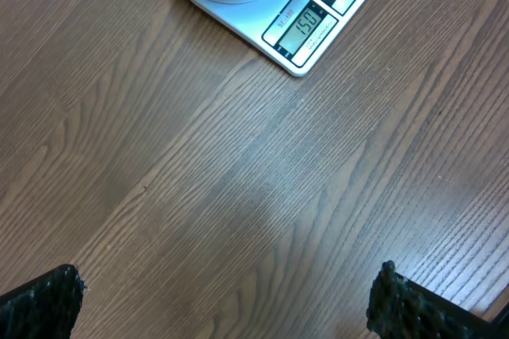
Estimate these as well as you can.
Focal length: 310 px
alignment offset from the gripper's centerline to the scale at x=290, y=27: 68 millimeters to the right / 66 millimeters up
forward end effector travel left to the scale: 292 millimeters
